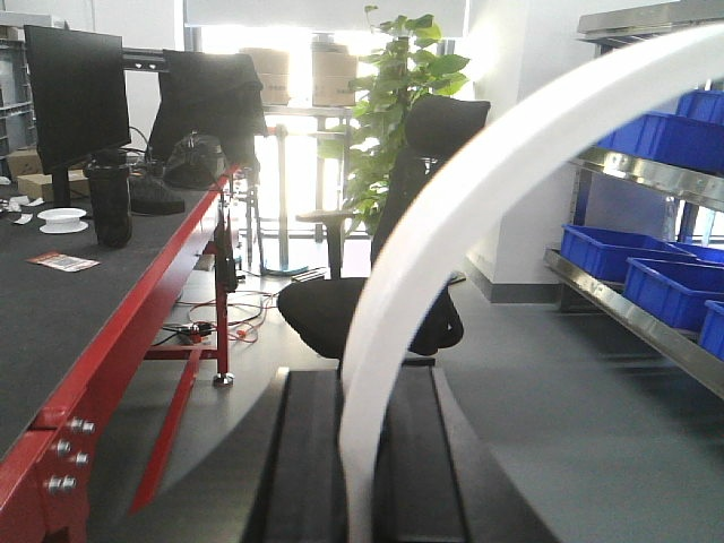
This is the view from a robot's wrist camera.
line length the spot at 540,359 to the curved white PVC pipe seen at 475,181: 8ft
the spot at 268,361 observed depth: 8ft
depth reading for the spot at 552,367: 8ft
